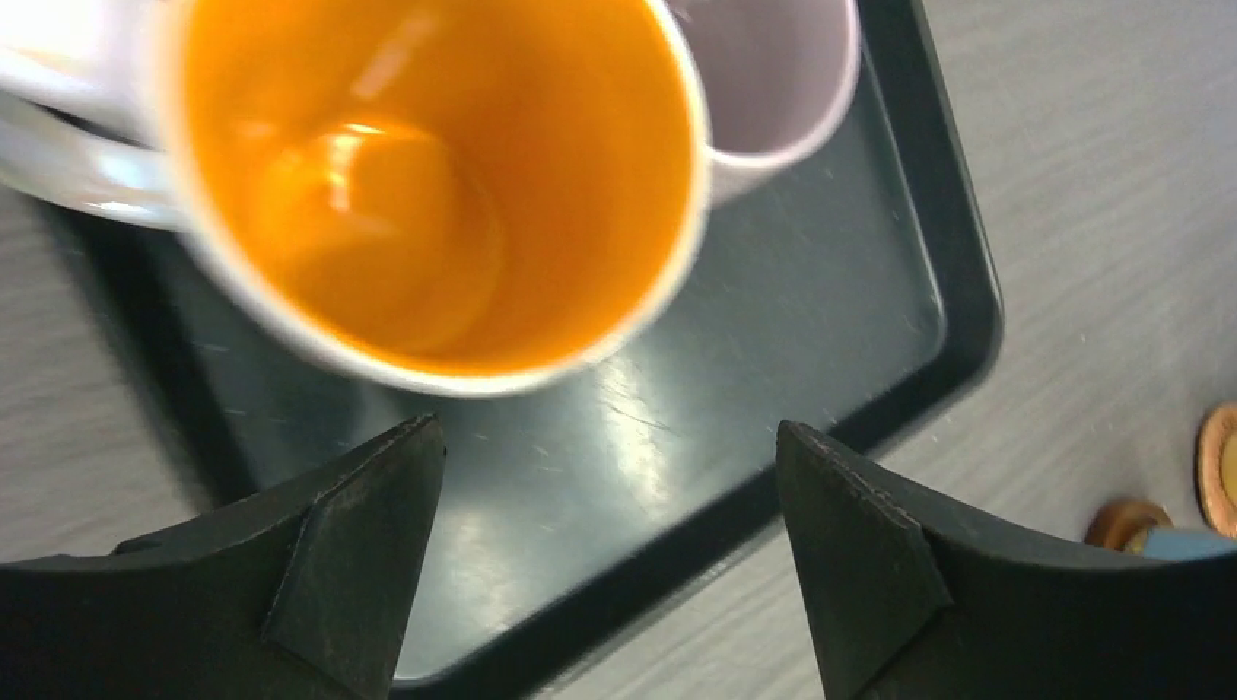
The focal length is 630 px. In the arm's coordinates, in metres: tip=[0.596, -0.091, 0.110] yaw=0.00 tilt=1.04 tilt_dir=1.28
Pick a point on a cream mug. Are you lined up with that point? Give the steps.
Cream mug: at (406, 145)
Going straight down, the gripper lands at: (507, 424)
Offset right in the picture ≈ -0.041 m
Offset up in the picture ≈ 0.084 m
Picture right, in the arm's axes = (cos(yaw), sin(yaw)) = (cos(0.00), sin(0.00)) = (1.000, 0.000)
Picture up, in the arm's axes = (-sin(yaw), cos(yaw)) = (0.000, 1.000)
Move = offset right * picture right + offset up * picture up = -0.041 * (1.000, 0.000) + 0.084 * (0.000, 1.000) = (-0.041, 0.084) m
Target = tip + move = (0.596, -0.091) + (-0.041, 0.084) = (0.555, -0.007) m
Distance to move = sqrt((-0.041)^2 + 0.084^2) = 0.093 m
Lined up (within 0.02 m)? 0.093 >= 0.02, so no
